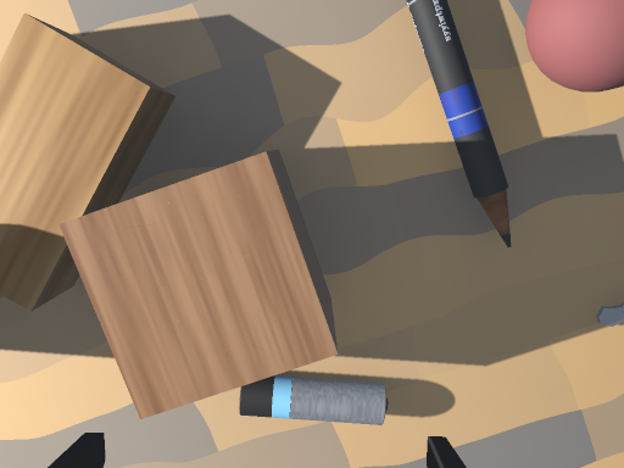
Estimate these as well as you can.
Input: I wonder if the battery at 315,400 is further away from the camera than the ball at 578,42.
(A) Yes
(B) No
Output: A
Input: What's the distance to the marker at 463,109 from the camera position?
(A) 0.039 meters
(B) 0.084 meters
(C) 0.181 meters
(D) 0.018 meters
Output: C
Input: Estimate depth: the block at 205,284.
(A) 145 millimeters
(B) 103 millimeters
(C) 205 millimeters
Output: A
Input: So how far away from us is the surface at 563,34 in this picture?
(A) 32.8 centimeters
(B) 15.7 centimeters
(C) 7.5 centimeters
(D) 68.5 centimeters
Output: B
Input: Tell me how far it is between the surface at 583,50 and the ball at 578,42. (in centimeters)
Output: 0.3 centimeters
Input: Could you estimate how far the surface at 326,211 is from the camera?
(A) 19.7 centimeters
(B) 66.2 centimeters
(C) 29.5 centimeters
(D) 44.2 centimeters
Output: A
